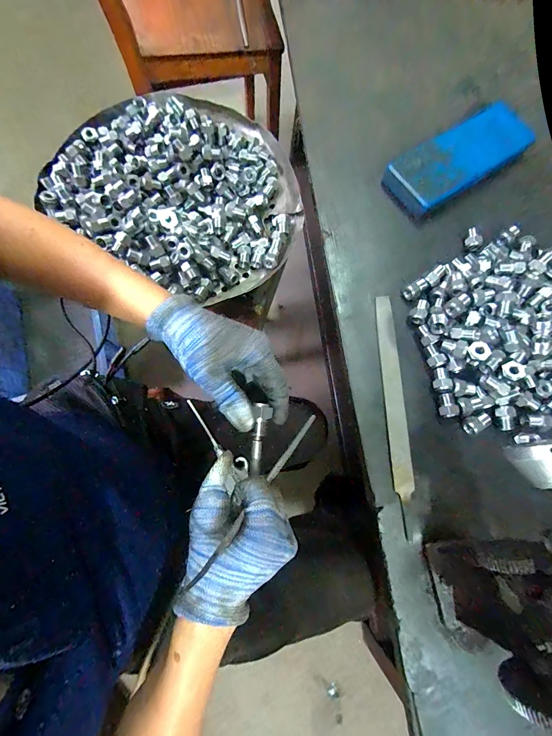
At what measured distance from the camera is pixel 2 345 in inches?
35.44

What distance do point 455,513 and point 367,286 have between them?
0.999 feet

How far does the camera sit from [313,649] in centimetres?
85.8

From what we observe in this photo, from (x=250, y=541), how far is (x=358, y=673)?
92.4 cm

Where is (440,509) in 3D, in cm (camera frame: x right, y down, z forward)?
(19.1, 16.5, 37.7)

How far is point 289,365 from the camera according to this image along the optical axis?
101.7cm

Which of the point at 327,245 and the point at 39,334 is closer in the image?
the point at 327,245

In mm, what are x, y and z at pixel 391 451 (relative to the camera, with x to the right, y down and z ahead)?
(140, 102, 392)

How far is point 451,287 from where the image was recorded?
0.42m

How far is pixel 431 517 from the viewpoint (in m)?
0.38

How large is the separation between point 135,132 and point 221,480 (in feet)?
1.81

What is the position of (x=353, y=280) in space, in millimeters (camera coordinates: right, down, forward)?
(110, -124, 458)

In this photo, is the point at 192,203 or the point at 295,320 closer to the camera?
the point at 192,203

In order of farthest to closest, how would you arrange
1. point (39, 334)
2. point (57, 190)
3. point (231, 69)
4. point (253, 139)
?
point (39, 334), point (231, 69), point (253, 139), point (57, 190)

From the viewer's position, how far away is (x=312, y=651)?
856mm

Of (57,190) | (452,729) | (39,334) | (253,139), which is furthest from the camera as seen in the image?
(39,334)

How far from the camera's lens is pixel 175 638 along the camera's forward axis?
0.24 m

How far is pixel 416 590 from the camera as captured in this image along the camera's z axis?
0.36 m

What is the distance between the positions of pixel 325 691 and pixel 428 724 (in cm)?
68.7

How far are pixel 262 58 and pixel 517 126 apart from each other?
0.60 meters

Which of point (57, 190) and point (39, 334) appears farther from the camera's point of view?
point (39, 334)

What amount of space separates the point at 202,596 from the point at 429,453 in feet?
0.98

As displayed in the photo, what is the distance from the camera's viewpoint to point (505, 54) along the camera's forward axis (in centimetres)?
57.5
